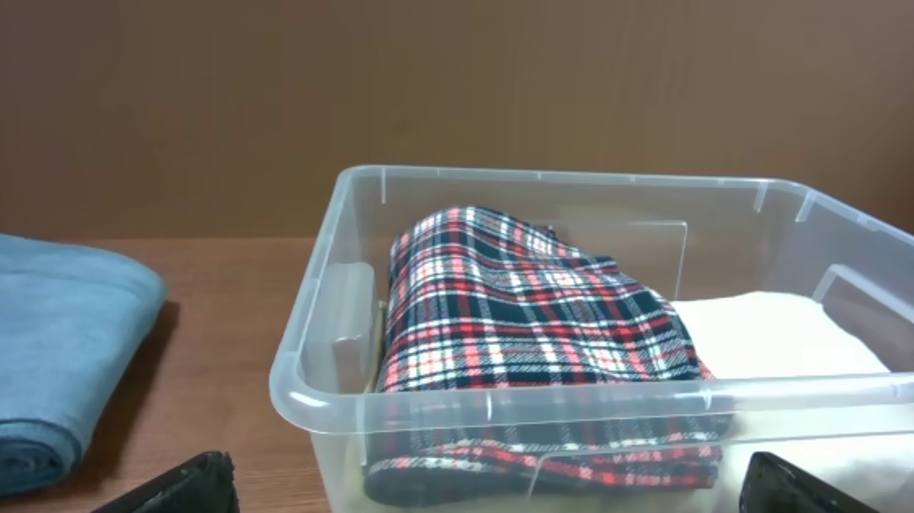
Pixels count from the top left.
remaining stroke from the jaw tips to the plaid cloth located at (524, 316): 17.9 cm.
sideways move to the container located at (323, 350): Left 7.0 cm.
left or right from the fingertips to the plaid cloth located at (524, 316): Right.
fingertip plane to the container located at (323, 350): 11.4 cm.
